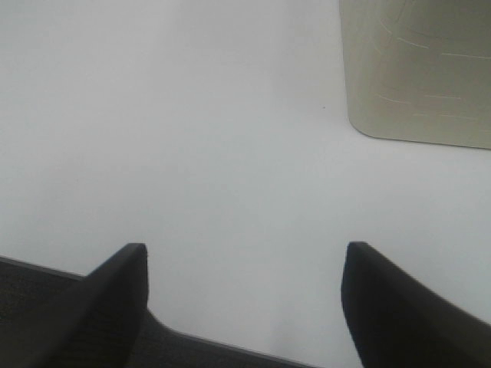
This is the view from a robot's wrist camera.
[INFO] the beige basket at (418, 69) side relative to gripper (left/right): right
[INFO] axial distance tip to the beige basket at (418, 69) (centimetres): 24.8
